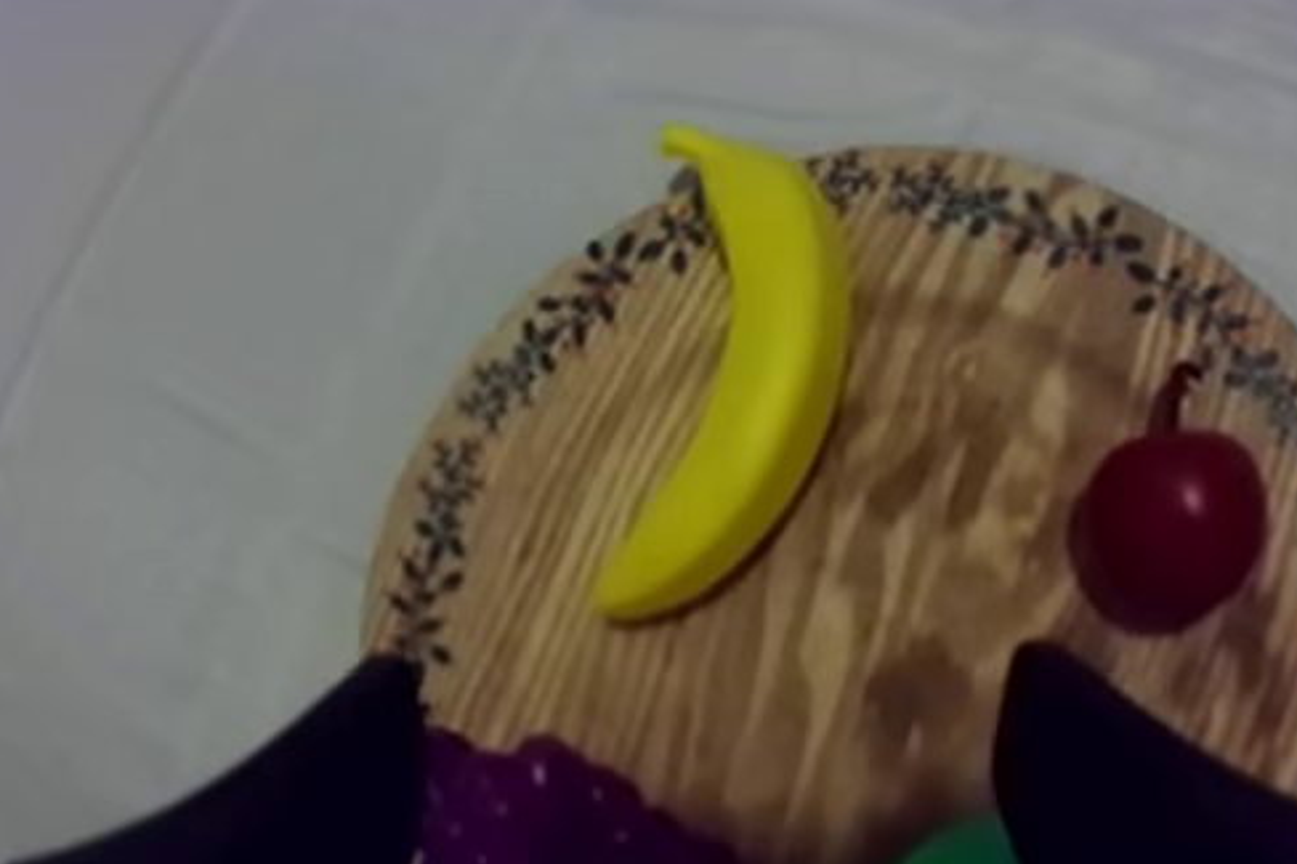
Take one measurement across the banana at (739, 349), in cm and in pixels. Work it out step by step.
Actual span ≈ 13.4 cm
Edge pixels: (704, 591), (769, 152)
Apparent span = √((769 - 704)² + (591 - 152)²) = 444 px
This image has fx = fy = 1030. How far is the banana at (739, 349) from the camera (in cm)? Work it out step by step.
Depth = focal length · actual span / apparent span = 1030 · 13.4 / 444 = 31.1 cm
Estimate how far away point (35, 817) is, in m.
0.382
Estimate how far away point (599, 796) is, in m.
0.272
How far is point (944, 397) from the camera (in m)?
0.305
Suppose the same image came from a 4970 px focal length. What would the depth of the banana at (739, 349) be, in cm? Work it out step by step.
Depth = focal length · actual span / apparent span = 4970 · 13.4 / 444 = 150.0 cm
